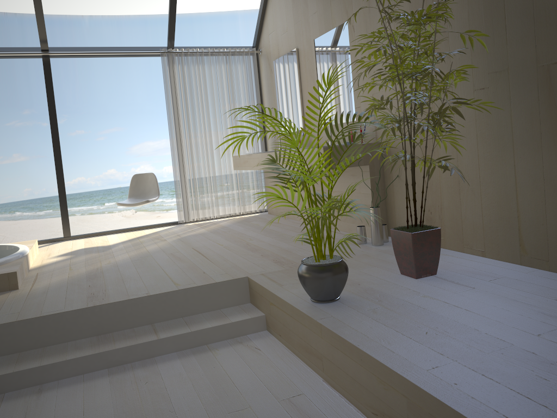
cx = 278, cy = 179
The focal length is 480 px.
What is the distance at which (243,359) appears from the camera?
96.8 inches

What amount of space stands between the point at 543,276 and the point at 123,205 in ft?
13.0

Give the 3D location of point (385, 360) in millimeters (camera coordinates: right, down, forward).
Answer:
(380, 641, 1710)

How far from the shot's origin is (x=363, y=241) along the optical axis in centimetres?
373

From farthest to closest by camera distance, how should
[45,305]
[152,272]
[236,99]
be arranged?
[236,99] > [152,272] > [45,305]

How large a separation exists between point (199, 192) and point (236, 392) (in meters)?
3.93

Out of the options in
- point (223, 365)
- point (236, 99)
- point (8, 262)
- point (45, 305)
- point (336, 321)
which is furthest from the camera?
point (236, 99)

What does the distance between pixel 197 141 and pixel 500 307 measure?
4308mm

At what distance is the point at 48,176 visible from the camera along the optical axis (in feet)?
47.8

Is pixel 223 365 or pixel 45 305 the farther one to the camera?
pixel 45 305

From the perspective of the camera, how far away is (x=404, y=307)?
2.23 meters

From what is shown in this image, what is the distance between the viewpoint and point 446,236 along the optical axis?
130 inches

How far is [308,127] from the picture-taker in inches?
90.7

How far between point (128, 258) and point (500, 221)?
285 centimetres

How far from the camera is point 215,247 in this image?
4.15 meters

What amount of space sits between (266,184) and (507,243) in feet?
11.7

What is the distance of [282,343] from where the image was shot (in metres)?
2.61

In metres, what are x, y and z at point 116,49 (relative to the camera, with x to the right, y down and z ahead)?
(-1.88, -1.51, 5.57)

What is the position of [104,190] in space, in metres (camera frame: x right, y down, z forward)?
(-5.51, 0.34, 15.23)

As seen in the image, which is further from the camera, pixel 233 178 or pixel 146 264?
pixel 233 178

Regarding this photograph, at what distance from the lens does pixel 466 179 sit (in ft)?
10.1

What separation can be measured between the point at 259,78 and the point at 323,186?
87.7 inches

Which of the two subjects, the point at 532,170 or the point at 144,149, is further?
the point at 144,149
